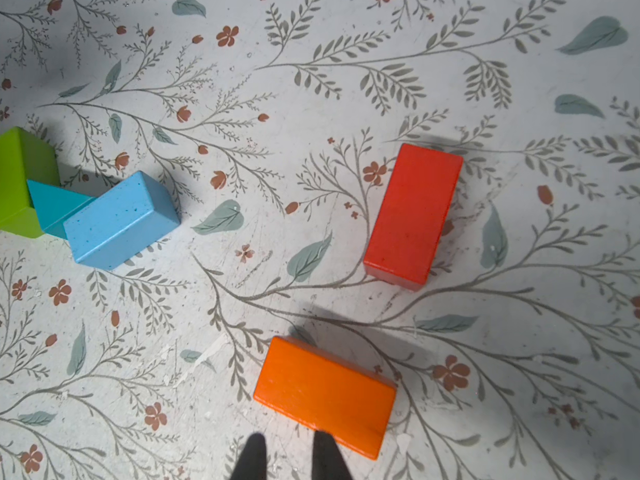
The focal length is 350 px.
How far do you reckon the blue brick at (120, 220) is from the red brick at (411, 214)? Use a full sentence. The straight-line distance between the blue brick at (120, 220) and the red brick at (411, 214) is 15.9 cm.
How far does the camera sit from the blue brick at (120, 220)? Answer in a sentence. The distance between the camera and the blue brick at (120, 220) comes out to 20.1 cm.
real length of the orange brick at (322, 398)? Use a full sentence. Physically, the orange brick at (322, 398) is about 6.0 cm in length.
